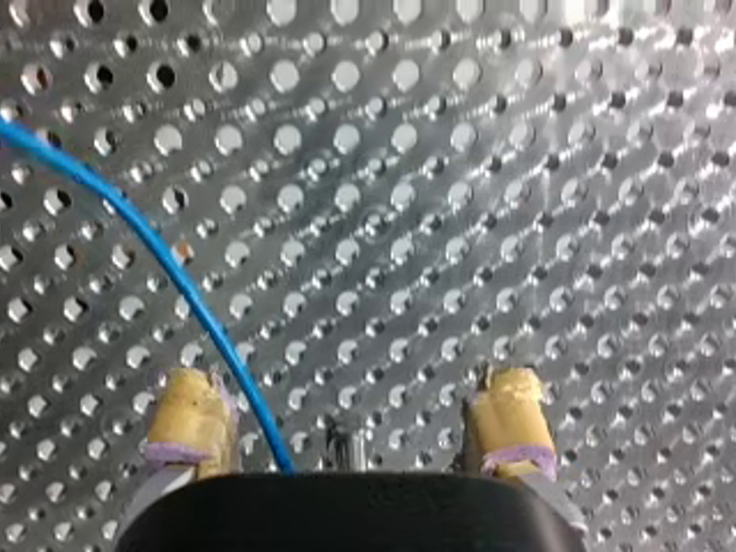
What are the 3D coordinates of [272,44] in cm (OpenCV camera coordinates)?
(-3.1, -7.4, 22.4)

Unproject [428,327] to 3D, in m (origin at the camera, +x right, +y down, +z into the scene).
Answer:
(0.023, 0.020, 0.265)

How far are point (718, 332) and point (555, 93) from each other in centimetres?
11.5

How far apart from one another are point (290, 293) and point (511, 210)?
3.34 inches

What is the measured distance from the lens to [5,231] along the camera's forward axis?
238 millimetres

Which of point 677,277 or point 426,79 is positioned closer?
point 426,79

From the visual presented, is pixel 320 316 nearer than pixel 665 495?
Yes

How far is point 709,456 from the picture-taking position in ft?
0.957

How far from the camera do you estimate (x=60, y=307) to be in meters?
0.249

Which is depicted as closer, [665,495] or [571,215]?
[571,215]

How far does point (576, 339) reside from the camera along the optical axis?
0.880ft

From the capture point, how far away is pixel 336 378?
267mm

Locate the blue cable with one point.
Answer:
[118, 208]

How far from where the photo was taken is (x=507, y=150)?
24.1 centimetres

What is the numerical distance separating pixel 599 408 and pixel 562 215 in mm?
83

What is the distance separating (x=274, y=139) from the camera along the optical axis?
234mm

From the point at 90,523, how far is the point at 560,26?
0.853ft

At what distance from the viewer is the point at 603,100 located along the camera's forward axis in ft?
0.777
